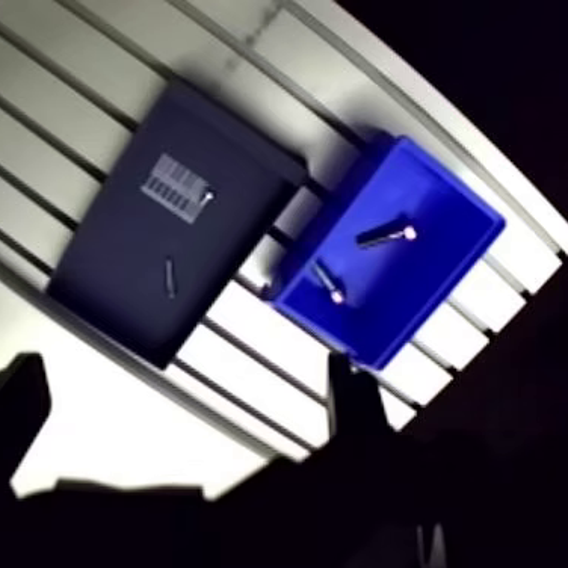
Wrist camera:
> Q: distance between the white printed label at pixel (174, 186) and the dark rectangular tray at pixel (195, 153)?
I'd say 3.2 centimeters.
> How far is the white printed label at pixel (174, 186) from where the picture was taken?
Its depth is about 44.7 centimeters.
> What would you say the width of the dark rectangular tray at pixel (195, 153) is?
About 12.8 centimeters, judging by the image.
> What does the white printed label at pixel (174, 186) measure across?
roughly 3.5 centimeters
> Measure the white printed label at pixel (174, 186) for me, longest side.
It's about 5.1 centimeters long.
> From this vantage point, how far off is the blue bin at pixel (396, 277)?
Approximately 48.0 centimeters.
